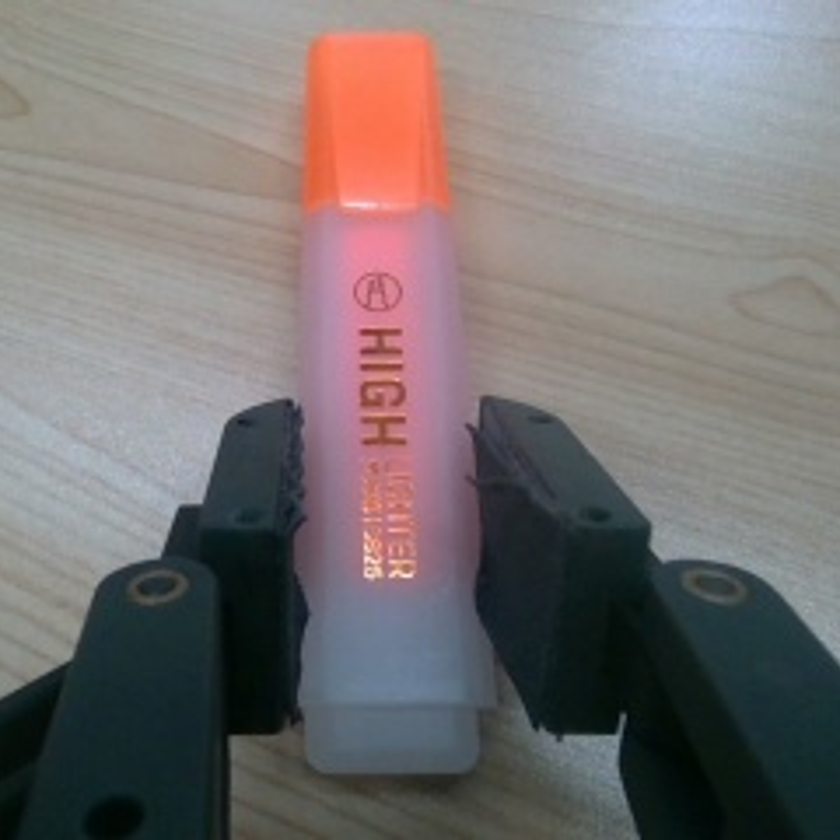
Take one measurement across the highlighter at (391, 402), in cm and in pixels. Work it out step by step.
Physical size ≈ 2.0 cm
Endpoints: (302, 402), (467, 402)
Apparent size = 467 - 302 = 165 px
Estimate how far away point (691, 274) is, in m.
0.127
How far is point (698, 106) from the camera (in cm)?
14.2
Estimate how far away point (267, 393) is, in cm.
12.2
